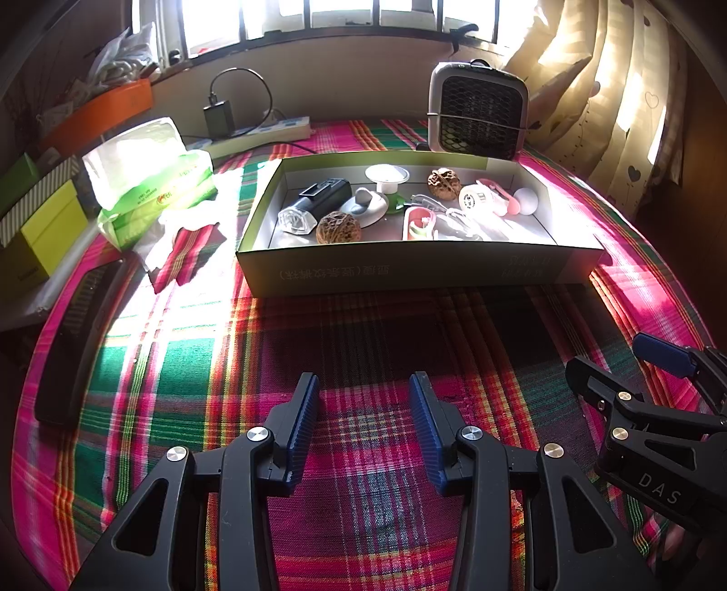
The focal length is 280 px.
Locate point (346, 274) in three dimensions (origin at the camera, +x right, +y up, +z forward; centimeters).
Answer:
(-0.9, 1.8, 14.8)

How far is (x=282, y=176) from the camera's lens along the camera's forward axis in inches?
8.94

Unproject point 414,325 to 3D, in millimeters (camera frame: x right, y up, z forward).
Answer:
(27, -9, 149)

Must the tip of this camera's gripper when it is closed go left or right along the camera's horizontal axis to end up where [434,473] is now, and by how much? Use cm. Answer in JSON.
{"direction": "right", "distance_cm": 2.2}

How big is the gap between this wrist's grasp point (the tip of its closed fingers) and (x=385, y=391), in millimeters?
12

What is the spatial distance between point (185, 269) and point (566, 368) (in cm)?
26.5

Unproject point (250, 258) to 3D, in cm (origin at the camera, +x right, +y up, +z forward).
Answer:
(-5.8, 2.6, 13.5)

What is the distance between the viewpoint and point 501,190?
0.22m

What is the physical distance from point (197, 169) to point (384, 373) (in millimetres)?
277

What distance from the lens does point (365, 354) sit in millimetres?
138

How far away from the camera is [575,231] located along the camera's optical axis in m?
0.17

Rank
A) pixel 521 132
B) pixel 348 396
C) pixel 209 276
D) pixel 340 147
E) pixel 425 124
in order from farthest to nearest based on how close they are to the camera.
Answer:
1. pixel 425 124
2. pixel 340 147
3. pixel 521 132
4. pixel 209 276
5. pixel 348 396

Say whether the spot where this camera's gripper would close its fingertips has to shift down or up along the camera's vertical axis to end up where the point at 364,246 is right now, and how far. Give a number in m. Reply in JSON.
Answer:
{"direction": "up", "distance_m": 0.066}

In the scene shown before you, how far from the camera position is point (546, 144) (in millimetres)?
464

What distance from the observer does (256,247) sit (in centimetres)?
16.0

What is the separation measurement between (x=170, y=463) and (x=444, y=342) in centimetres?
13.2

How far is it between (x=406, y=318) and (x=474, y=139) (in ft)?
0.82

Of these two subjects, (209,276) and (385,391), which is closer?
(385,391)

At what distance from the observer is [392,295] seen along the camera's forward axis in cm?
16.2

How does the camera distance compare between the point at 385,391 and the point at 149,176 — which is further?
the point at 149,176

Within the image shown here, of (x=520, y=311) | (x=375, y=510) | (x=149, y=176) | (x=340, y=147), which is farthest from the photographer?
(x=340, y=147)

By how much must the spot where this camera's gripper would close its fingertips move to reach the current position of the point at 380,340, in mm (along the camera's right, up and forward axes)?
(9, 19, 12)

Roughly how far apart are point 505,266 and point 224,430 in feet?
0.58

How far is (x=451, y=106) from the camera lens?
239 mm

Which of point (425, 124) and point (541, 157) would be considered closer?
point (541, 157)

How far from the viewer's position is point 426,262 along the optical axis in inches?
5.70
